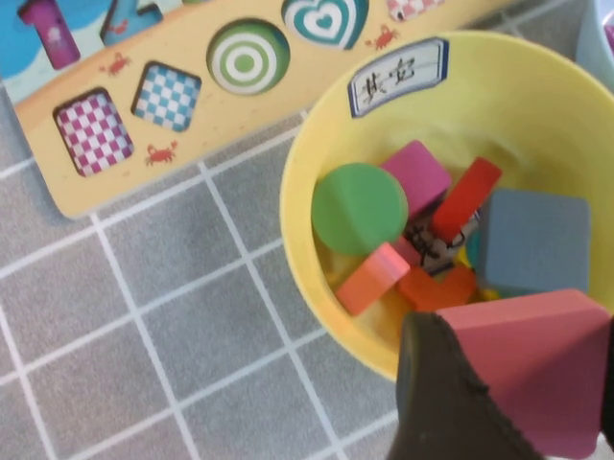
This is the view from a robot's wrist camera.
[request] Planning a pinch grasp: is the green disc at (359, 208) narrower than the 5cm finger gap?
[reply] Yes
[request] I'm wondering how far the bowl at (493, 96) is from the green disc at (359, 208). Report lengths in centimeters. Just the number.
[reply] 6.4
